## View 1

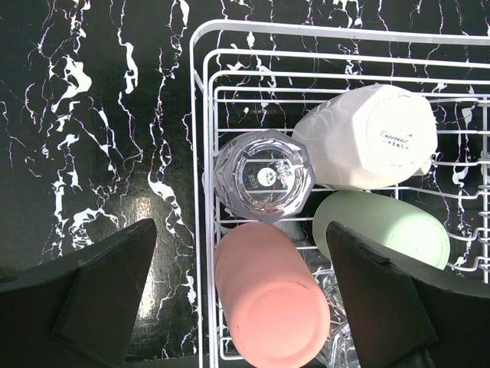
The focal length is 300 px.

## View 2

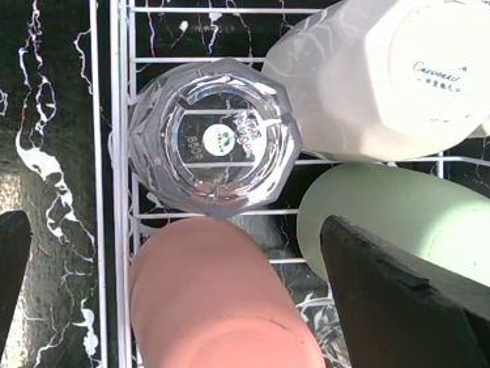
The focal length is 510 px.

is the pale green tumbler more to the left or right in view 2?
right
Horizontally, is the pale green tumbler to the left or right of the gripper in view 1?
right
